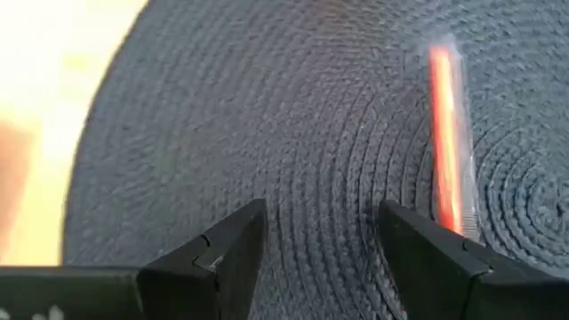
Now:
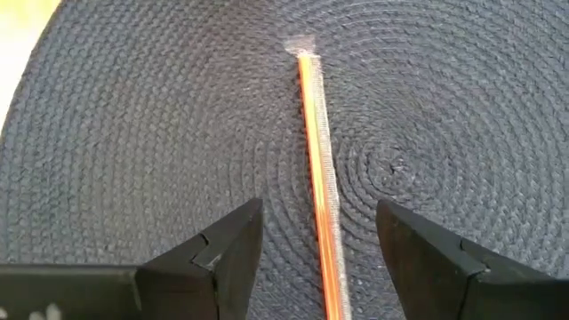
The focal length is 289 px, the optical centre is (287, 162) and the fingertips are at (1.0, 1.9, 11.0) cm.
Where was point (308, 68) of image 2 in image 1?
[450, 70]
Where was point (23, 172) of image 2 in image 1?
[109, 147]
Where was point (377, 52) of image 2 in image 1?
[545, 66]
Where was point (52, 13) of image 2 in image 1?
out of view
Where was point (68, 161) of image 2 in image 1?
[162, 142]
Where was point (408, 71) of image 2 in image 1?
out of view
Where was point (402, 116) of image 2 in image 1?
out of view
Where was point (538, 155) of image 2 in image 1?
out of view
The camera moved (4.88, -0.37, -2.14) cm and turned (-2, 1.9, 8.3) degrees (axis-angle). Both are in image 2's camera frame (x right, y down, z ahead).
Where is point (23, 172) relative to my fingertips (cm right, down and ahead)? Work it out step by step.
Same point in image 1: (109, 147)
Lens distortion: small
Without the rotation = (109, 147) rotated by (2, -1.9, -8.3) degrees = (94, 164)
Disparity in x = 94 − 23 = 71 px
Pixels from centre = 94 − 287 = -193 px
Depth = (focal length × move right − pixels from centre × move ahead) / disparity = (289 × 4.88 − (-193) × (-2.14)) / 71 = (1410.32 − 413.02) / 71 = 997.3 / 71 = 14.0 cm
Right of the camera ≈ -13.0 cm
Down from the camera ≈ 0.5 cm
From the fingertips = (right, down, depth) − fingertips = (-13.0, 0.5, 14.0) − (1.0, 1.9, 11.0) = (-14.0, -1.4, 3.0) cm
Would the fingertips close on that exact spot? no
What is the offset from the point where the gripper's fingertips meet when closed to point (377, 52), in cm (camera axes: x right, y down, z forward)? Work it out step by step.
Same point in image 1: (545, 66)
Lens distortion: small
Without the rotation = (545, 66) rotated by (2, -1.9, -8.3) degrees = (515, 22)
Disparity in x = 515 − 377 = 138 px
Pixels from centre = 515 − 287 = 228 px
Depth = (focal length × move right − pixels from centre × move ahead) / disparity = (289 × 4.88 − 228 × (-2.14)) / 138 = (1410.32 − (-487.92)) / 138 = 1898.24 / 138 = 13.8 cm
Right of the camera = (x − centre x) × depth / focal length = (377 − 287) × 13.8 / 289 = 4.3 cm
Down from the camera = (y − centre y) × depth / focal length = (52 − 162) × 13.8 / 289 = -5.3 cm
From the fingertips = (right, down, depth) − fingertips = (4.3, -5.3, 13.8) − (1.0, 1.9, 11.0) = (3.3, -7.2, 2.8) cm
Would the fingertips close on that exact spot? no
